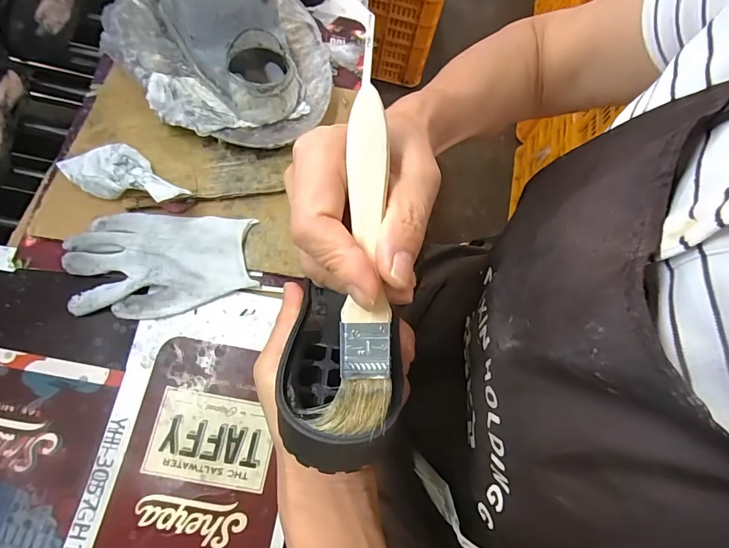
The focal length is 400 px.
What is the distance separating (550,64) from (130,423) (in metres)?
0.465

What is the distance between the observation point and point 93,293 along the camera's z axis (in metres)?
0.374

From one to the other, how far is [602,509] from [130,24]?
0.596 metres

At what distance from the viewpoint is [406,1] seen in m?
1.284

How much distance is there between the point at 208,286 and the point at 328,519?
0.828 feet

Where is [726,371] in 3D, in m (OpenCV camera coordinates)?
(0.125, 0.034, 0.138)

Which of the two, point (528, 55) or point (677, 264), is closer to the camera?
point (677, 264)

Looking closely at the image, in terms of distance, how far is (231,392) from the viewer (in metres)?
0.369

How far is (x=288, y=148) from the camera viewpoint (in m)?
0.445

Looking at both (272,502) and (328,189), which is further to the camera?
(272,502)

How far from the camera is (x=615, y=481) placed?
0.157 metres

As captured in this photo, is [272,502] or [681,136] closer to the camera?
[681,136]

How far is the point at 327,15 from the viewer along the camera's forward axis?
1.842 ft

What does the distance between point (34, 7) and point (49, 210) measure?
0.280m

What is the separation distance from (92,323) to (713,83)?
0.478 meters

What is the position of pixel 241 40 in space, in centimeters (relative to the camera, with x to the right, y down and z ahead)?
(-12.9, -24.6, 42.2)

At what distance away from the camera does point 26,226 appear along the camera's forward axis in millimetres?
396

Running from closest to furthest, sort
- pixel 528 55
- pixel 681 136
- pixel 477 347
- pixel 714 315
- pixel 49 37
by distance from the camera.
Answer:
pixel 714 315, pixel 681 136, pixel 477 347, pixel 528 55, pixel 49 37

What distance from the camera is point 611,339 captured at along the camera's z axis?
0.146m

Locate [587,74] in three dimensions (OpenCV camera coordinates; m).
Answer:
(0.169, -0.151, 0.303)

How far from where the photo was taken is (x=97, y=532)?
0.326 m

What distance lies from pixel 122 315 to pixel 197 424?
12.3 cm

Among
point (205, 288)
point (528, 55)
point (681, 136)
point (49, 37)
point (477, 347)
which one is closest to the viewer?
point (681, 136)
